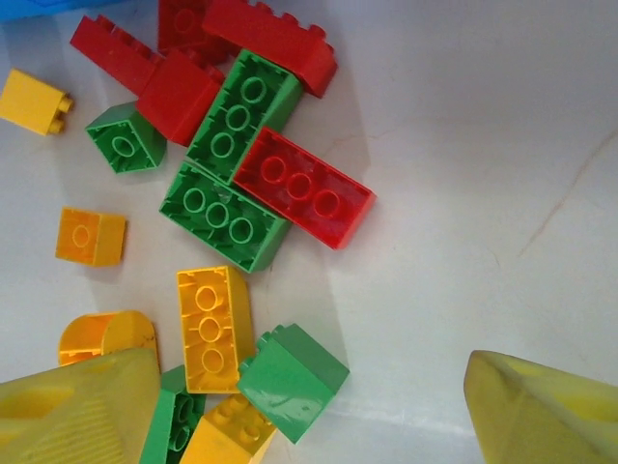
- After rotating the image 180 degrees, does the green brick seen at 131,145 appear to the left of the yellow brick seen at 33,105?
= yes
- Suppose the green brick seen at 131,145 stays put and the yellow brick seen at 33,105 is blown toward it. Would the yellow brick seen at 33,105 drift to the right in the photo?
= yes
- Ranked by vertical place in the image, with rank 1 nearest the top edge, which of the yellow brick seen at 33,105 or the red lego seen at 284,176 has the lower-numbered rank?
= the yellow brick
